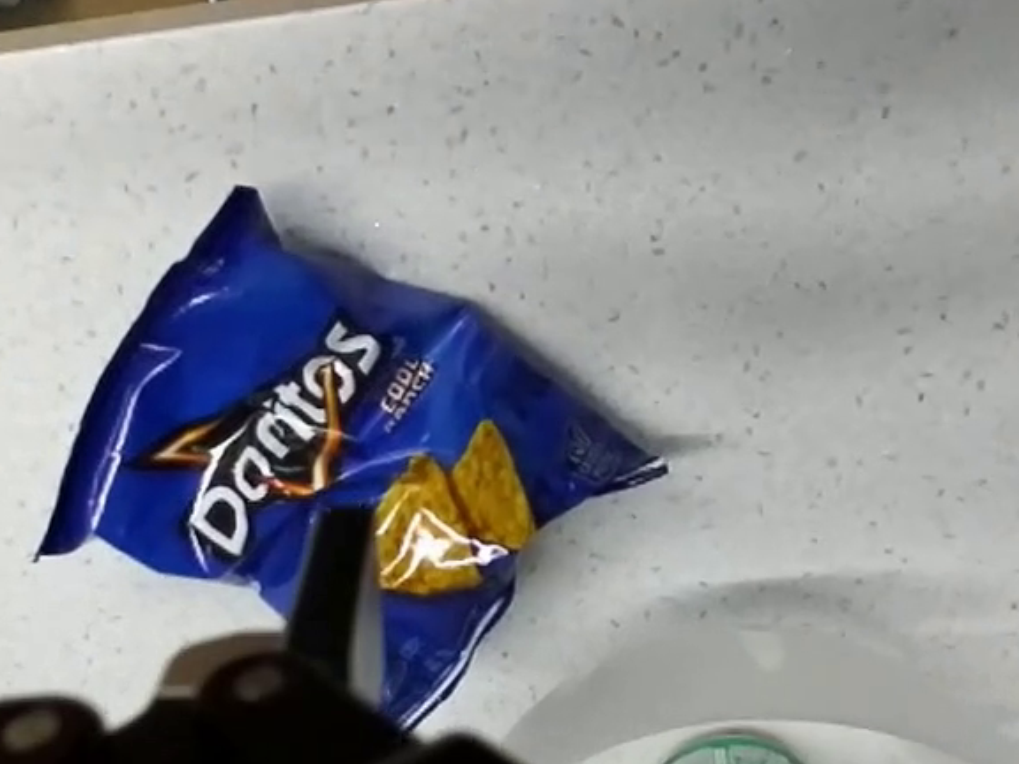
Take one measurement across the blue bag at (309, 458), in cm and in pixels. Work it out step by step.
Physical span ≈ 12.8 cm
Opposite edges: (115, 354), (514, 568)
Apparent span = √((514 − 115)² + (568 − 354)²) = 453 px
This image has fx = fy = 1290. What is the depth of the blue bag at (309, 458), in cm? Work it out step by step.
Distance = focal length × physical span ÷ apparent span = 1290 × 12.8 ÷ 453 = 36.5 cm
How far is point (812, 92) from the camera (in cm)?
34.0
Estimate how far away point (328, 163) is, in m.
0.360
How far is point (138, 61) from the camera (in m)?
0.351
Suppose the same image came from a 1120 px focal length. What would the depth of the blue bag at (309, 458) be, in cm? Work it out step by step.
Distance = focal length × physical span ÷ apparent span = 1120 × 12.8 ÷ 453 = 31.6 cm
